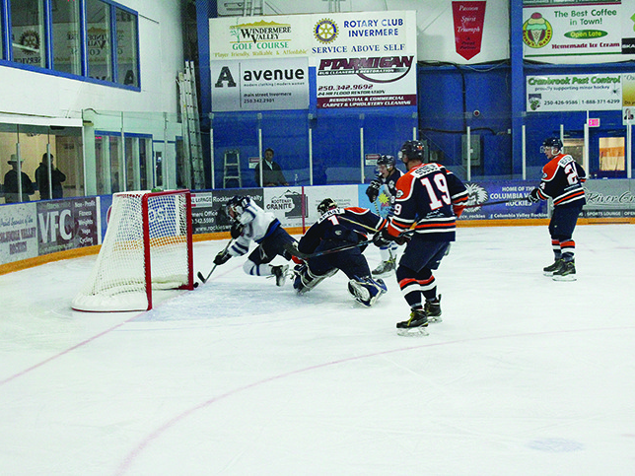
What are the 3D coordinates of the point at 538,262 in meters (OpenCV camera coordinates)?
(2.55, 0.28, 9.24)

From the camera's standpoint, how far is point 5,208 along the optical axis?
9052 mm

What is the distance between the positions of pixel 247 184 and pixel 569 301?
26.3ft

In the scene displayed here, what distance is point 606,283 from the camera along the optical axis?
7677 millimetres

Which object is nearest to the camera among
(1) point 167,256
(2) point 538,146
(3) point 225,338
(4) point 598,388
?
(4) point 598,388

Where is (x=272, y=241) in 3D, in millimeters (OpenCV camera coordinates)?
(-419, 37, 7475)

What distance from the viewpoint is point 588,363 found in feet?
15.0

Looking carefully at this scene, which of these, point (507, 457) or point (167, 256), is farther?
point (167, 256)

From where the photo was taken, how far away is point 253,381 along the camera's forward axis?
4304mm

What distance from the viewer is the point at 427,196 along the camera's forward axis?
17.7ft

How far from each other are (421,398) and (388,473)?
1.02 m

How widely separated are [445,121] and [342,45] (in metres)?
2.54

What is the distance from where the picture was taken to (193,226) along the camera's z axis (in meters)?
13.0

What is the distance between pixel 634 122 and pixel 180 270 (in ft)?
34.1

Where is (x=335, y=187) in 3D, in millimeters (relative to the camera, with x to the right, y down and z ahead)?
(317, -875, 13939)

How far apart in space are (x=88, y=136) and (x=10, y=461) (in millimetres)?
9385

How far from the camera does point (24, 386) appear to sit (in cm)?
432

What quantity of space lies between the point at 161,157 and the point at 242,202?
6048 millimetres

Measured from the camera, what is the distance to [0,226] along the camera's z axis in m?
8.98

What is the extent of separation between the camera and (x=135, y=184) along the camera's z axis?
12811 mm

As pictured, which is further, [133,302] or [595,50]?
[595,50]

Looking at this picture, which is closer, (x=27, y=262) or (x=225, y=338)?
(x=225, y=338)

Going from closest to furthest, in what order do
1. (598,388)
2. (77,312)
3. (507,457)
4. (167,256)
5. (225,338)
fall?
(507,457), (598,388), (225,338), (77,312), (167,256)
